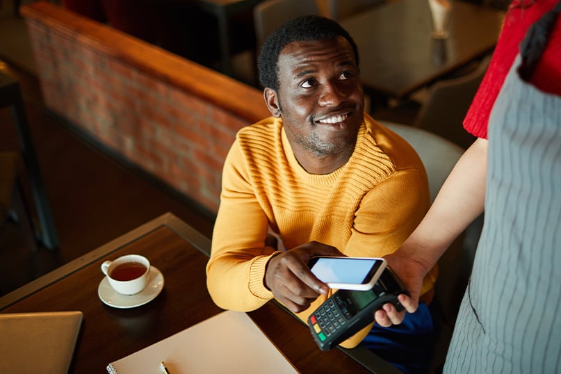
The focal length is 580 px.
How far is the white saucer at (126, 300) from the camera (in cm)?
120.9
